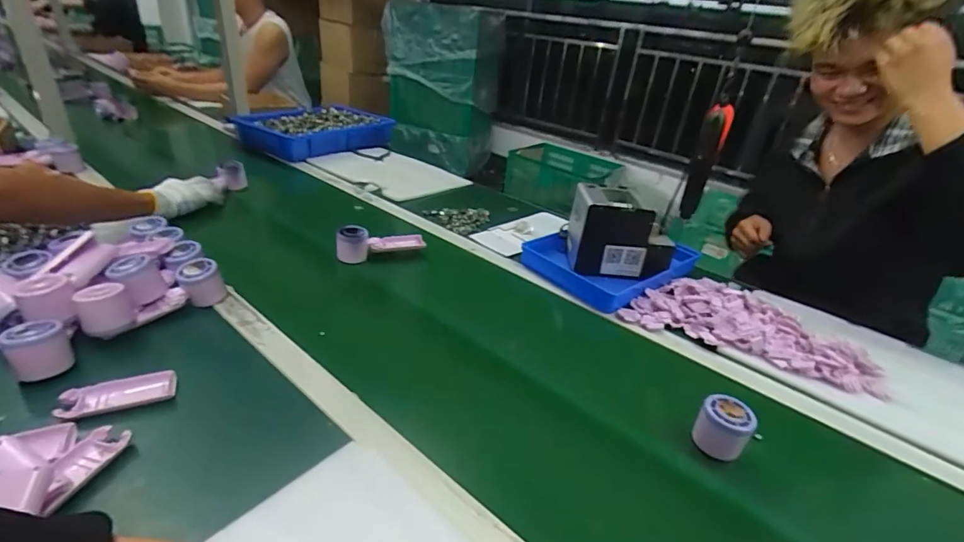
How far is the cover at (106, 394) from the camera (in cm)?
52.0
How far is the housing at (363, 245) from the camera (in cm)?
88.3
